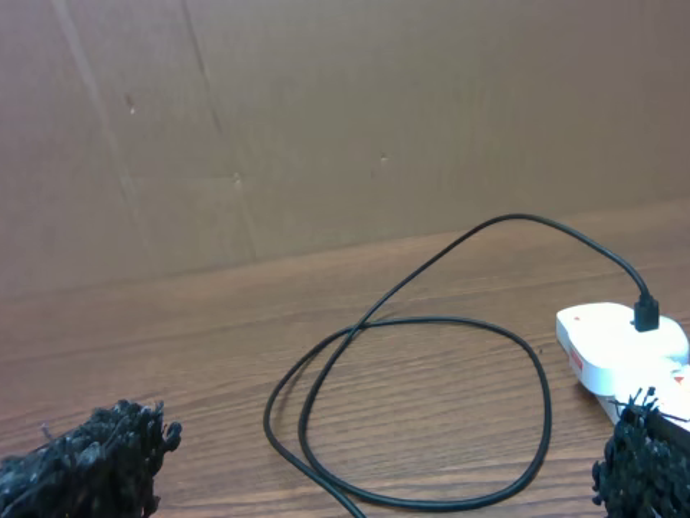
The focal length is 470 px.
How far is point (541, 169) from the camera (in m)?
0.597
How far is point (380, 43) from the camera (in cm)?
53.6
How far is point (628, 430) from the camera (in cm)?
8.9
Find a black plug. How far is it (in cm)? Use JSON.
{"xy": [647, 307], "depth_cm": 30.0}
